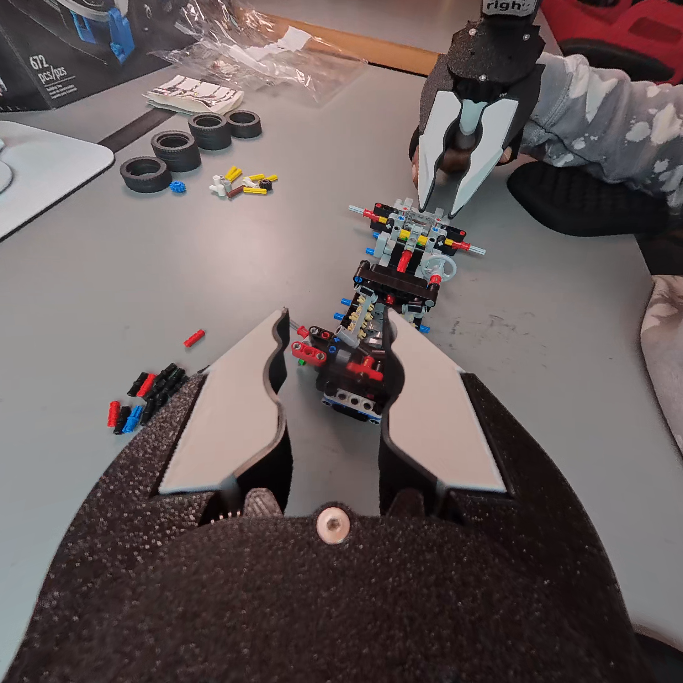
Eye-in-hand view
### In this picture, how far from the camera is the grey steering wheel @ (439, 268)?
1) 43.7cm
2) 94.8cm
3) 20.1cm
3)

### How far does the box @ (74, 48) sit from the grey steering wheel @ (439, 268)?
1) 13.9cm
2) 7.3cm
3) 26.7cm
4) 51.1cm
4)

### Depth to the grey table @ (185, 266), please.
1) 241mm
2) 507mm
1)

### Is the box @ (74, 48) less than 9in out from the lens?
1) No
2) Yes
1)

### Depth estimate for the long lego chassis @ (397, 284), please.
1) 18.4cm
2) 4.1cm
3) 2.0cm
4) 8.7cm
1)

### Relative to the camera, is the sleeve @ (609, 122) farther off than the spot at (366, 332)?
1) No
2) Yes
2)

